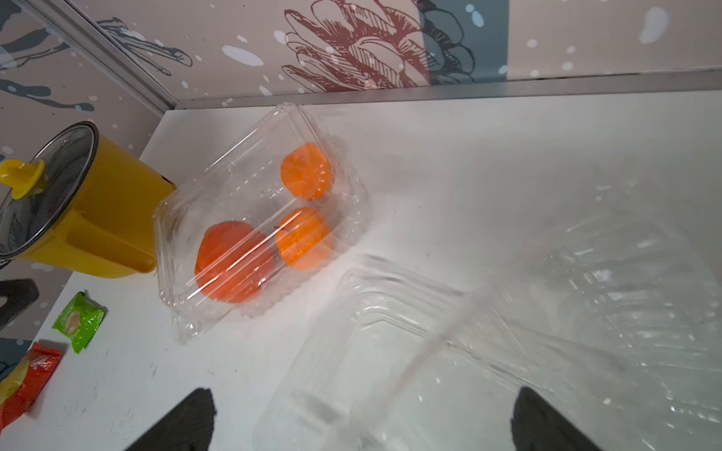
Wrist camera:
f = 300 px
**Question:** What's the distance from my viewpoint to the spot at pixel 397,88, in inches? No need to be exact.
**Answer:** Maybe 16 inches.

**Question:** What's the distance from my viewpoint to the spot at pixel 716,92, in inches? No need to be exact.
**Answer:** Maybe 9 inches.

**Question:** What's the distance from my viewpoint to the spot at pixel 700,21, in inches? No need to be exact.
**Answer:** Maybe 9 inches.

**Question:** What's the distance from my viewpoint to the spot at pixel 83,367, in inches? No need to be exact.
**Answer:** Maybe 15 inches.

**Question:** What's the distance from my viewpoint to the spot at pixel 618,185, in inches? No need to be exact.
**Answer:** Maybe 9 inches.

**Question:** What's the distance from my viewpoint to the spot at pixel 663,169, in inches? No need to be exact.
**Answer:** Maybe 9 inches.

